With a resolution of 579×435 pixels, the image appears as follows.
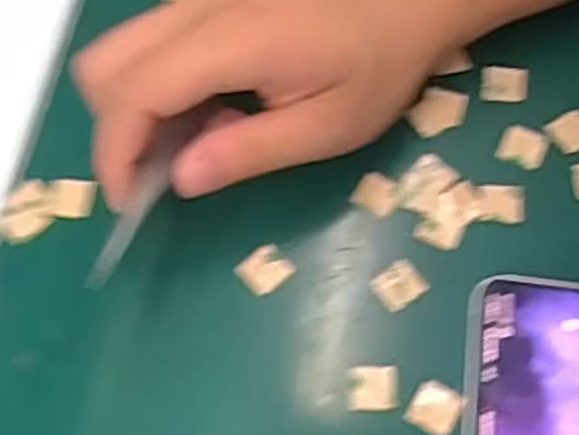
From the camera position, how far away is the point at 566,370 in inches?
11.37

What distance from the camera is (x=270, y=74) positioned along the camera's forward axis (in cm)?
26.8

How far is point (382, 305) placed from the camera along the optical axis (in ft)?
1.008

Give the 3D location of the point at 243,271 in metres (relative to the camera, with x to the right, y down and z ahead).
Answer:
(-0.018, 0.021, 0.314)

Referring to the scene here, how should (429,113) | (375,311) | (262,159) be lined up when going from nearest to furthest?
(262,159) < (375,311) < (429,113)

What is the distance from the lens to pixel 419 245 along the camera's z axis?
0.315 m

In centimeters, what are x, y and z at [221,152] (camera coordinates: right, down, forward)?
(-2.3, -2.2, 27.1)

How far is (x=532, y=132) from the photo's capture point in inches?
13.07

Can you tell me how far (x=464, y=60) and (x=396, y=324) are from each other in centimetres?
11.6

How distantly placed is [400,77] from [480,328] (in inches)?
3.79

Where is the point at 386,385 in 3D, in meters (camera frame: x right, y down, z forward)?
(0.036, 0.062, 0.297)

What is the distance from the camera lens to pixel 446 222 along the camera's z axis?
319 millimetres

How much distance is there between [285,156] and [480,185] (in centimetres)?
8.9

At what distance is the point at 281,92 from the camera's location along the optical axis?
27.8cm

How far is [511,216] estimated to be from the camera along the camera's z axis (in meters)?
0.320

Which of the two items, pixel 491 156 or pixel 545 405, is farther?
pixel 491 156

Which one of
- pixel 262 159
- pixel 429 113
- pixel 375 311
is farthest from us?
pixel 429 113

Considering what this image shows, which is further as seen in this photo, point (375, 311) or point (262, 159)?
point (375, 311)

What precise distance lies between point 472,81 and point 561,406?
0.452 feet

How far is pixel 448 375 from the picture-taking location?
0.298 meters

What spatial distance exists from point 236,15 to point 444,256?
0.122m

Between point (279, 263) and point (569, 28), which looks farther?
point (569, 28)

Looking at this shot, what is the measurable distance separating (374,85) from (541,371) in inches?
4.64
